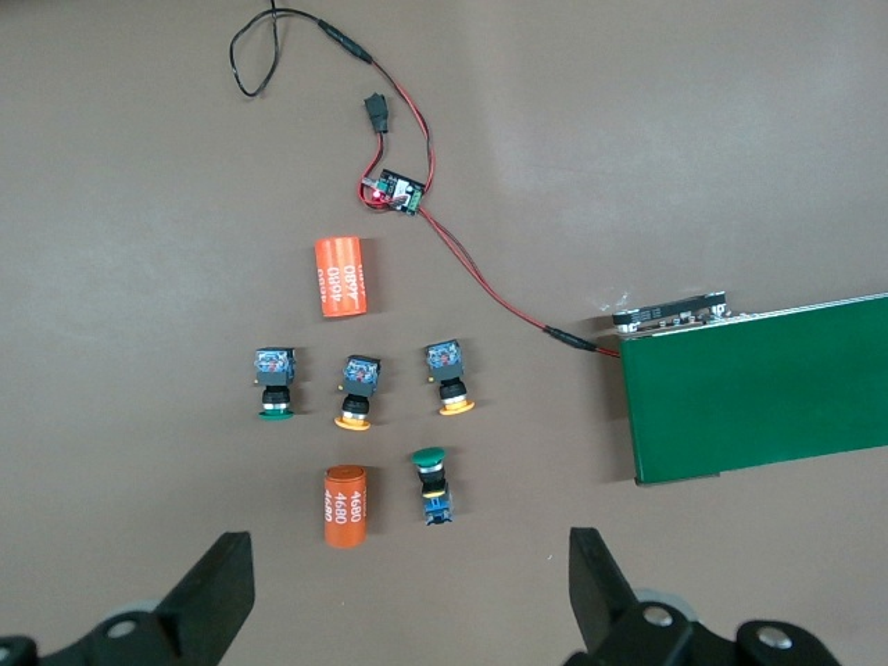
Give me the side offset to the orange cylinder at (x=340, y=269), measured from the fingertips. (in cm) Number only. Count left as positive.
10.2
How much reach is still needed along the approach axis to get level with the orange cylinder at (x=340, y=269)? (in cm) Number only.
40.1
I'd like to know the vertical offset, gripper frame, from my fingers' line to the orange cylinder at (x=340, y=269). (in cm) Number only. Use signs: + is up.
9.9
